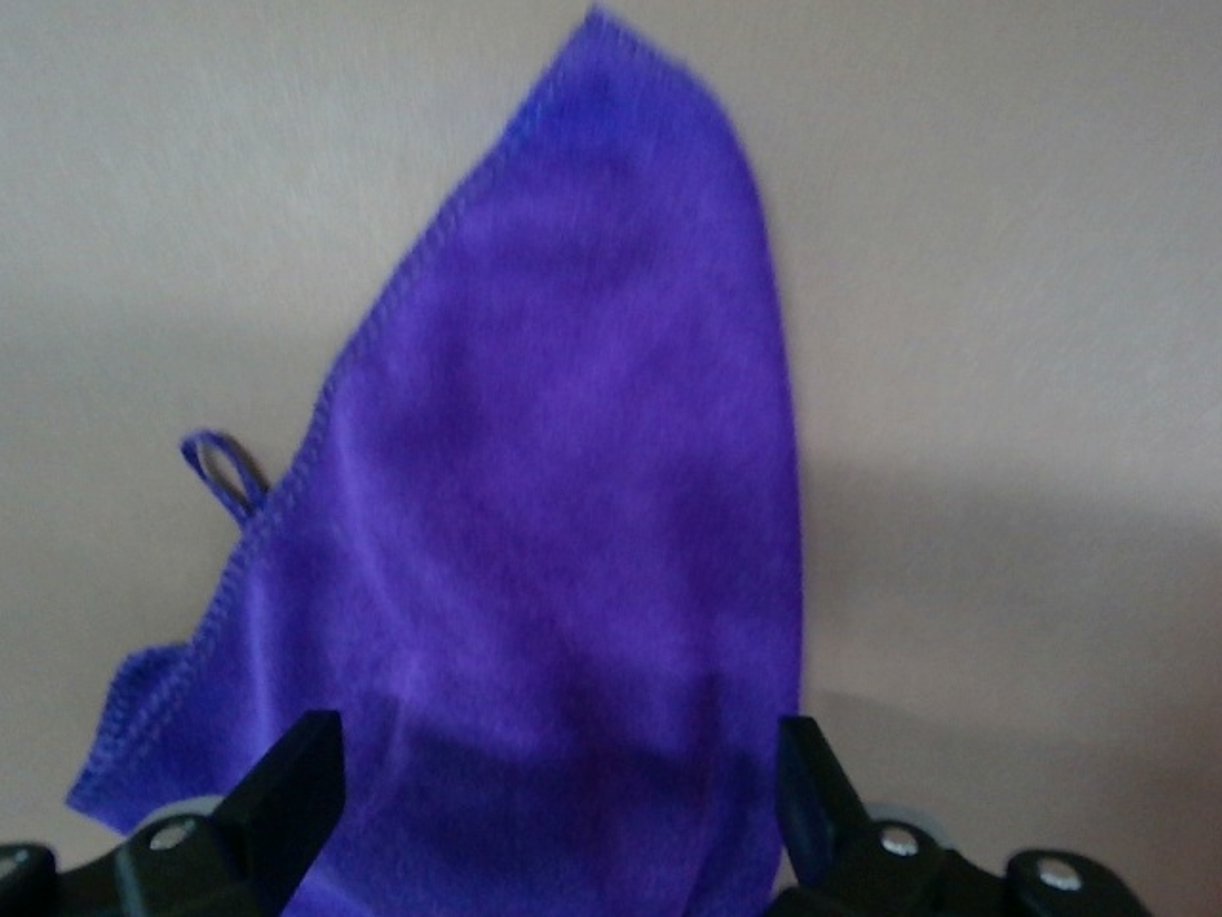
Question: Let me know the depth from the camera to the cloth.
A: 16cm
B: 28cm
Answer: A: 16cm

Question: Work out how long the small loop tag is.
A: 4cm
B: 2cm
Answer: B: 2cm

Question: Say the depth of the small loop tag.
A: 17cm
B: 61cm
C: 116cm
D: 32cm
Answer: A: 17cm

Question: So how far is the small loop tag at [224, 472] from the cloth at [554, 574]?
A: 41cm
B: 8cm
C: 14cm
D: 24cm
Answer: B: 8cm

